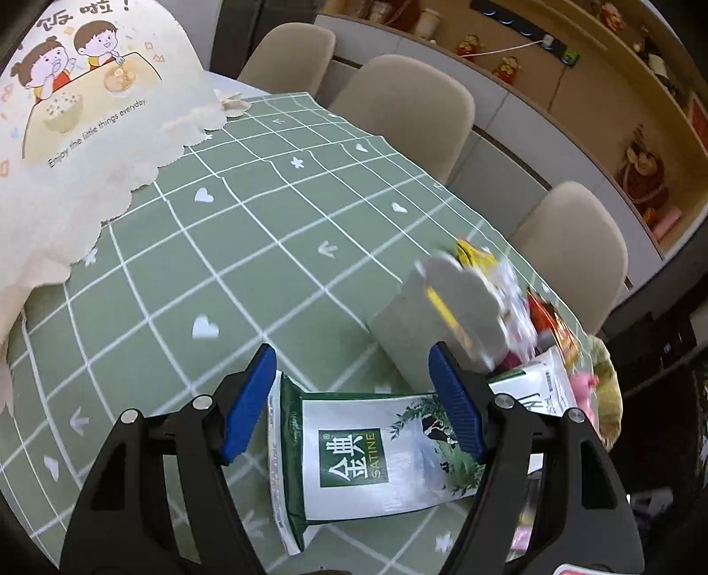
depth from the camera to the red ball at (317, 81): red ball not visible
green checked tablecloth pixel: (230, 247)
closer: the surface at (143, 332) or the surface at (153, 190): the surface at (143, 332)
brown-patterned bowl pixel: no brown-patterned bowl in this image
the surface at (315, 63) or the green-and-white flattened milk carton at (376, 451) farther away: the surface at (315, 63)
